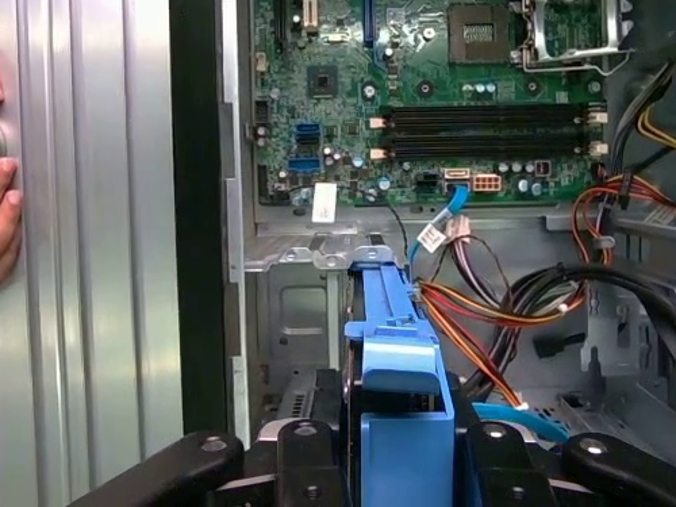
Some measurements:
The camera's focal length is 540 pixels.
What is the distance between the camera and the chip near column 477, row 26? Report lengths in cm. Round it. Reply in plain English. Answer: The chip near column 477, row 26 is at a depth of 37 cm.
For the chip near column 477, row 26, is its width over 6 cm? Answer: no
